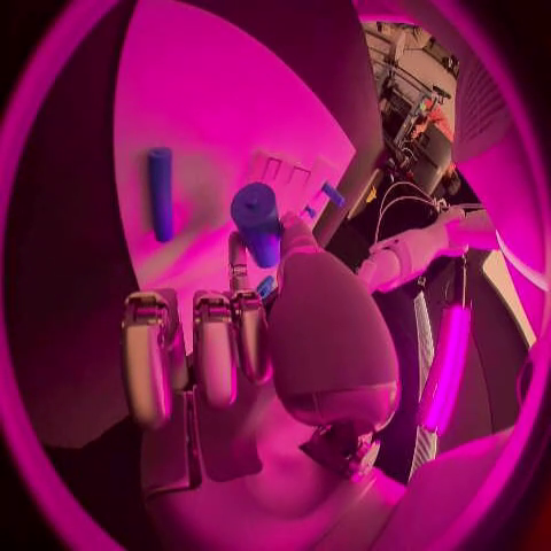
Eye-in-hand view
[request] How far off is point (393, 168) from point (219, 124) in mm? No need to be exact.
[reply] Around 766 mm.
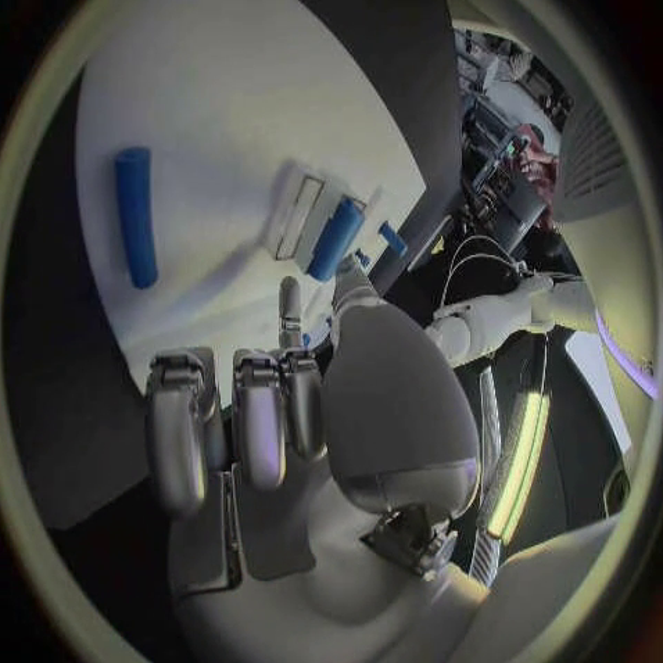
[request] How far off is point (197, 279) from point (269, 187) in mm? No need to be exact.
[reply] Around 65 mm.
